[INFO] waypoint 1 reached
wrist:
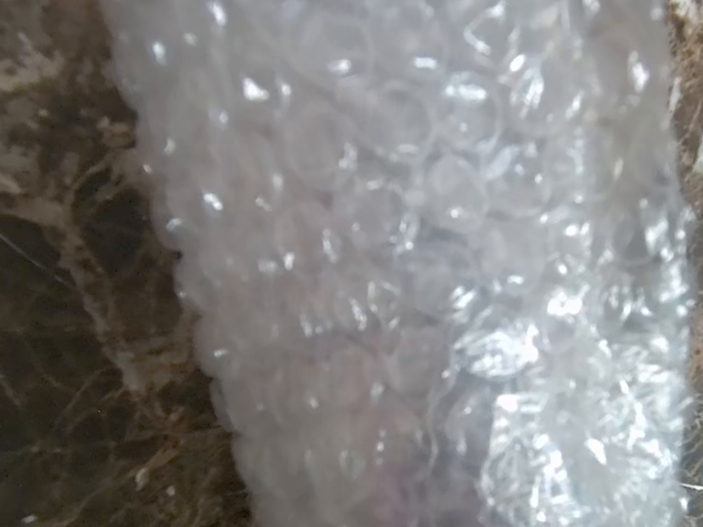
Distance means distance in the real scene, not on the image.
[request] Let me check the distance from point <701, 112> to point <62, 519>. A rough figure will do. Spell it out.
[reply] Twenty centimetres
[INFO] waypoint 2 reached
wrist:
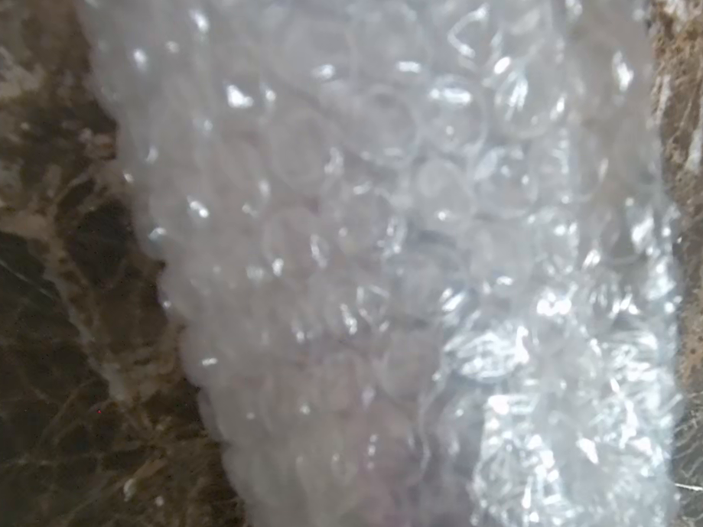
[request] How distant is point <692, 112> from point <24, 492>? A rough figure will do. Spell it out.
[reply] Twenty centimetres
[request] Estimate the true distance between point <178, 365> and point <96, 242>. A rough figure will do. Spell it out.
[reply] Three centimetres
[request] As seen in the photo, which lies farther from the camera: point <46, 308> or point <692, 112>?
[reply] Point <692, 112>
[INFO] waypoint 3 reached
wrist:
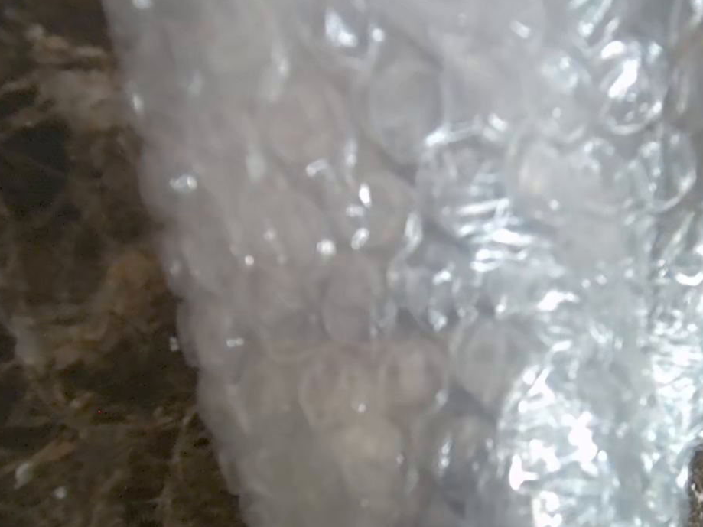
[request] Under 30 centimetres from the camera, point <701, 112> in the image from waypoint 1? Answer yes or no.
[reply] Yes
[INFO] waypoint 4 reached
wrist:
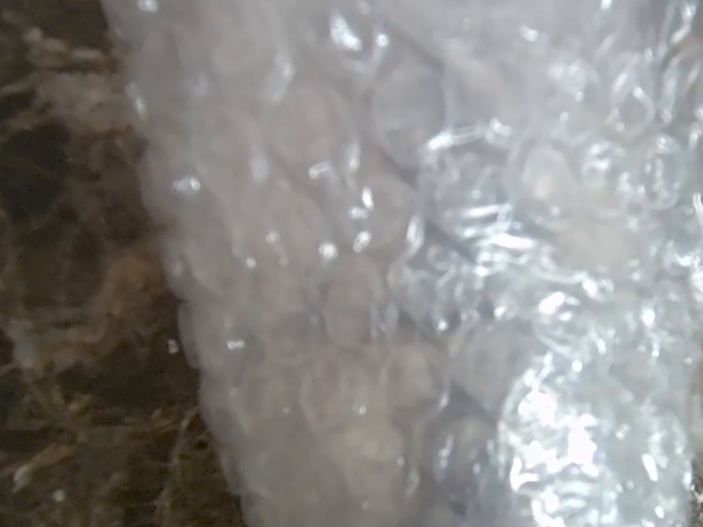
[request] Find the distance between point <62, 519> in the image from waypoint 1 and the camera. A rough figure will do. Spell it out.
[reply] Eleven centimetres
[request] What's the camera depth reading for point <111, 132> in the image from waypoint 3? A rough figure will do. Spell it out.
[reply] Ten centimetres
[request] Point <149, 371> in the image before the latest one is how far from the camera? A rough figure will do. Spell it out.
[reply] Eleven centimetres
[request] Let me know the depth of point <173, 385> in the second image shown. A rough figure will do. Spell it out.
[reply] Twelve centimetres
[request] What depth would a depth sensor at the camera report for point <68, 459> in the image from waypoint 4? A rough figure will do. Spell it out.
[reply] Ten centimetres
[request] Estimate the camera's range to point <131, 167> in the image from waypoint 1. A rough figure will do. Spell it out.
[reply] Twelve centimetres
